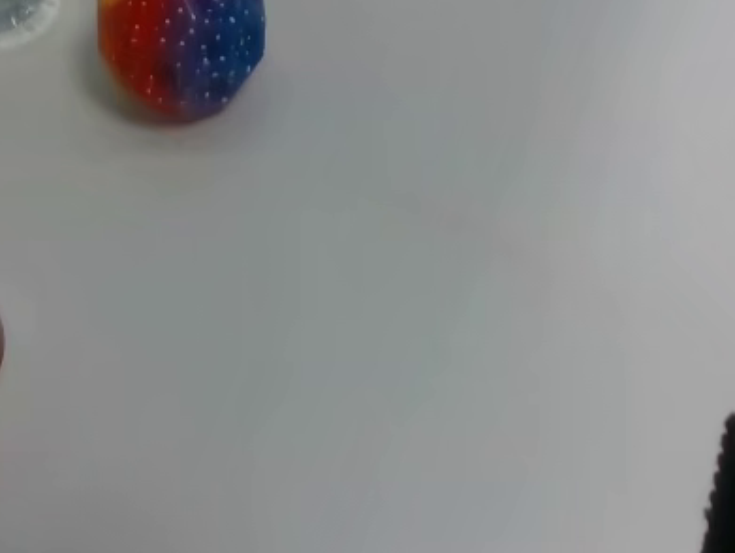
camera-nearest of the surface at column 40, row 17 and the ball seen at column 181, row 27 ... ball seen at column 181, row 27
